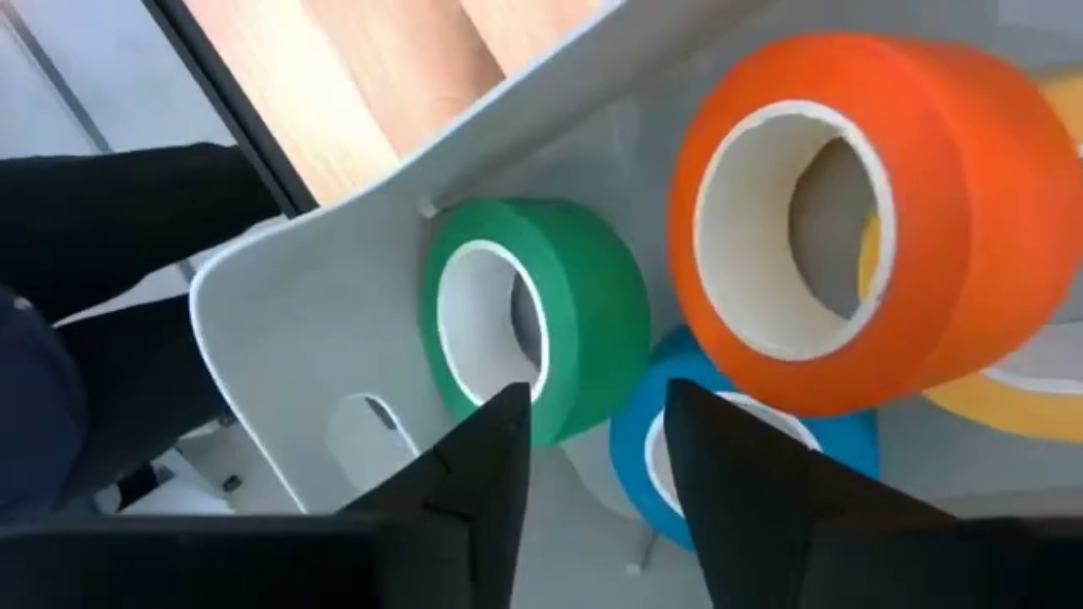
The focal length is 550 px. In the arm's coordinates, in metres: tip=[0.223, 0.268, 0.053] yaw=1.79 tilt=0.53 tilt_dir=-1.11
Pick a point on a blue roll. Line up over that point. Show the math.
Blue roll: pixel (640, 422)
Spot straight below the gripper: (675, 303)
Gap right in the image ≈ 0.001 m
Gap up in the image ≈ -0.025 m
Image right, in the arm's axes = (cos(yaw), sin(yaw)) = (cos(1.79), sin(1.79)) = (-0.217, 0.976)
Image up, in the arm's axes = (-sin(yaw), cos(yaw)) = (-0.976, -0.217)
Move = gap right × image right + gap up × image up = 0.001 × (-0.217, 0.976) + (-0.025) × (-0.976, -0.217) = (0.024, 0.006) m
Target = tip + move = (0.223, 0.268) + (0.024, 0.006) = (0.247, 0.274) m
Length of the move = √(0.024² + 0.006²) = 0.025 m
Lined up to begin with (within 0.02 m)? 0.025 ≥ 0.02, so no
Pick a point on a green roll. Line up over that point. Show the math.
Green roll: pixel (576, 305)
Spot straight below the gripper: (675, 303)
Gap right in the image ≈ -0.013 m
Gap up in the image ≈ 0.010 m
Image right, in the arm's axes = (cos(yaw), sin(yaw)) = (cos(1.79), sin(1.79)) = (-0.217, 0.976)
Image up, in the arm's axes = (-sin(yaw), cos(yaw)) = (-0.976, -0.217)
Move = gap right × image right + gap up × image up = -0.013 × (-0.217, 0.976) + 0.010 × (-0.976, -0.217) = (-0.007, -0.015) m
Target = tip + move = (0.223, 0.268) + (-0.007, -0.015) = (0.216, 0.253) m
Length of the move = √((-0.007)² + (-0.015)²) = 0.017 m
Lined up to begin with (within 0.02 m)? 0.017 < 0.02, so yes
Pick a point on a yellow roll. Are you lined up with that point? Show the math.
Yellow roll: pixel (1016, 393)
Spot straight below the gripper: (675, 303)
Gap right in the image ≈ 0.072 m
Gap up in the image ≈ 0.005 m (measured parallel to the ground, though from here the point appears below the landing spot)
Image right, in the arm's axes = (cos(yaw), sin(yaw)) = (cos(1.79), sin(1.79)) = (-0.217, 0.976)
Image up, in the arm's axes = (-sin(yaw), cos(yaw)) = (-0.976, -0.217)
Move = gap right × image right + gap up × image up = 0.072 × (-0.217, 0.976) + 0.005 × (-0.976, -0.217) = (-0.021, 0.069) m
Target = tip + move = (0.223, 0.268) + (-0.021, 0.069) = (0.202, 0.337) m
Length of the move = √((-0.021)² + 0.069²) = 0.072 m
Lined up (within 0.02 m)? 0.072 ≥ 0.02, so no
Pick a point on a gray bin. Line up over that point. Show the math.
Gray bin: pixel (322, 290)
Spot straight below the gripper: (675, 303)
Gap right in the image ≈ -0.067 m
Gap up in the image ≈ 0.012 m
Image right, in the arm's axes = (cos(yaw), sin(yaw)) = (cos(1.79), sin(1.79)) = (-0.217, 0.976)
Image up, in the arm's axes = (-sin(yaw), cos(yaw)) = (-0.976, -0.217)
Move = gap right × image right + gap up × image up = -0.067 × (-0.217, 0.976) + 0.012 × (-0.976, -0.217) = (0.003, -0.068) m
Target = tip + move = (0.223, 0.268) + (0.003, -0.068) = (0.226, 0.200) m
Length of the move = √(0.003² + (-0.068)²) = 0.068 m
Lined up to begin with (within 0.02 m)? 0.068 ≥ 0.02, so no
